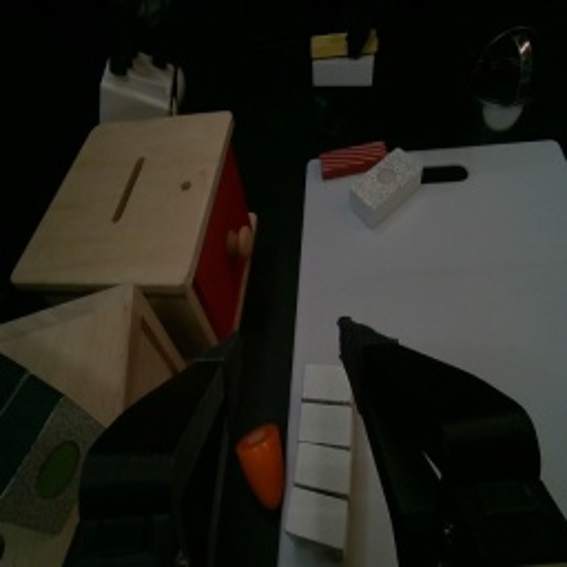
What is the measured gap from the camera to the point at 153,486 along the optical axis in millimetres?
69

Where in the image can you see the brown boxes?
(131,200)

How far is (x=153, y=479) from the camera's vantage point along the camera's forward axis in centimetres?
6.9
